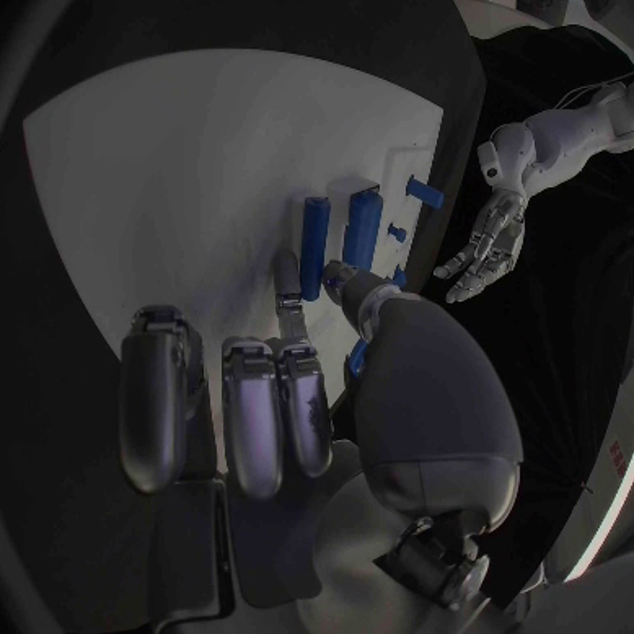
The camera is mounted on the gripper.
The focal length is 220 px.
What is the true 3D distance from pixel (246, 274) to pixel (336, 144)?
(A) 50 mm
(B) 89 mm
B

Give me the depth of pixel (315, 276).
(A) 377 mm
(B) 81 mm
(C) 136 mm
(D) 226 mm
C

In this picture, how far from the camera is pixel (347, 354)?
(A) 812 mm
(B) 516 mm
(C) 328 mm
(D) 208 mm
C

Which sits further from the lens, pixel (246, 274) or pixel (251, 111)?
(A) pixel (246, 274)
(B) pixel (251, 111)
A

Along the viewing direction, how far away is pixel (419, 167)?
(A) 133 mm
(B) 236 mm
B

Say the depth of pixel (336, 144).
(A) 84 mm
(B) 127 mm
B

